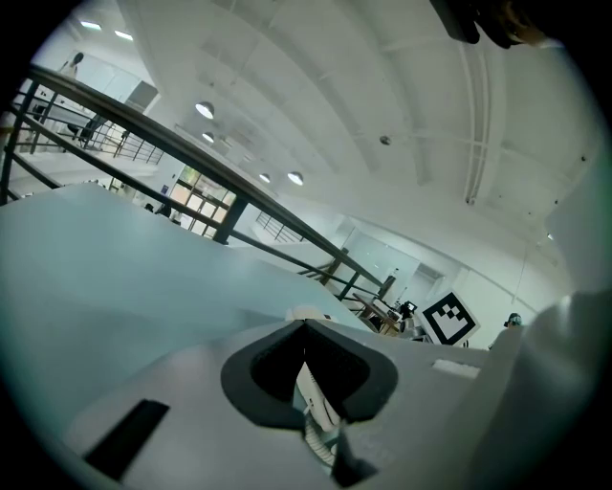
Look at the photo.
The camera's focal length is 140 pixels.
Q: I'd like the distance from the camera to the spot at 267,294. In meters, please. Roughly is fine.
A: 0.43m.
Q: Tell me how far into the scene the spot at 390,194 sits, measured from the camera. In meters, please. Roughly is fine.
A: 3.20m.
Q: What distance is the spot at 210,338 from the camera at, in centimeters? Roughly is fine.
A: 18cm.
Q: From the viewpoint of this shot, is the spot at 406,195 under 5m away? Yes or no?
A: Yes.
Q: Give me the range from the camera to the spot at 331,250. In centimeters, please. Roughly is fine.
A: 105cm.
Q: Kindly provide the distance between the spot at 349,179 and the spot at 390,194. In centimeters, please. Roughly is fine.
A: 145cm.
